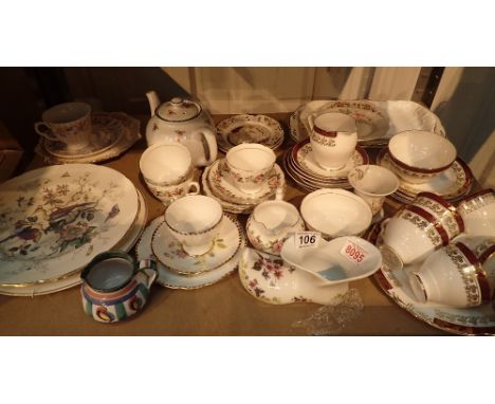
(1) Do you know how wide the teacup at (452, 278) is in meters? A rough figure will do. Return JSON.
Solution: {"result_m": 0.08}
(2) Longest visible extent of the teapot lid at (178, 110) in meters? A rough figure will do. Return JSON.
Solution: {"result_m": 0.08}
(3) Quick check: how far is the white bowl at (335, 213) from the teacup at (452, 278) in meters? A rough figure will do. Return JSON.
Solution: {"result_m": 0.21}
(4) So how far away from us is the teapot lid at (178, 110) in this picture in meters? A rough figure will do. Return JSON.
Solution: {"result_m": 0.95}
